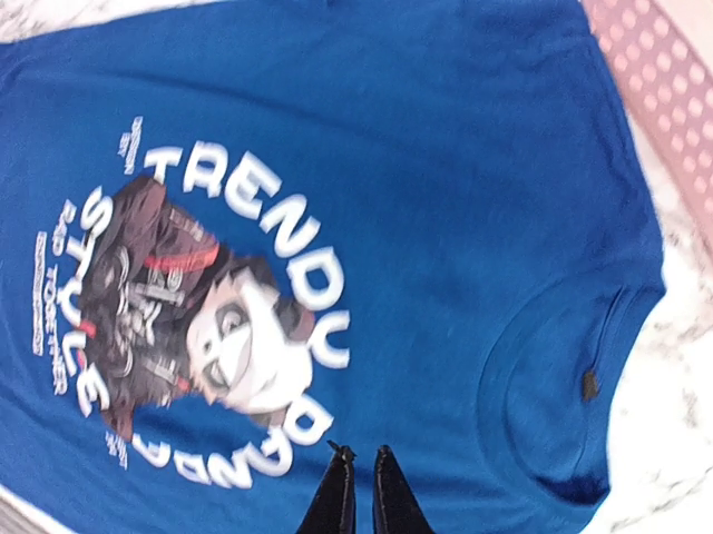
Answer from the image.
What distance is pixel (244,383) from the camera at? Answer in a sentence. From the viewpoint of this photo, pixel (244,383) is 20.8 centimetres away.
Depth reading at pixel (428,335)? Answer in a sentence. The camera is separated from pixel (428,335) by 20.0 centimetres.
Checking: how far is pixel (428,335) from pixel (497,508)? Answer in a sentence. From pixel (428,335) to pixel (497,508) it is 12.5 centimetres.
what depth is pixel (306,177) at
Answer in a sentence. The z-distance from the camera to pixel (306,177) is 20.4 centimetres.
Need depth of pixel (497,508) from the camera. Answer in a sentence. Looking through the camera, pixel (497,508) is about 19.3 centimetres away.
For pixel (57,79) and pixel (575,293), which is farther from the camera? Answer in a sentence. Ranking pixel (57,79) and pixel (575,293) by depth, the farther comes out as pixel (57,79).
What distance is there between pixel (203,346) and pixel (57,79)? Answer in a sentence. Measured in 3D, the distance from pixel (203,346) to pixel (57,79) is 26.0 centimetres.
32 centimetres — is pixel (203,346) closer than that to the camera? Yes
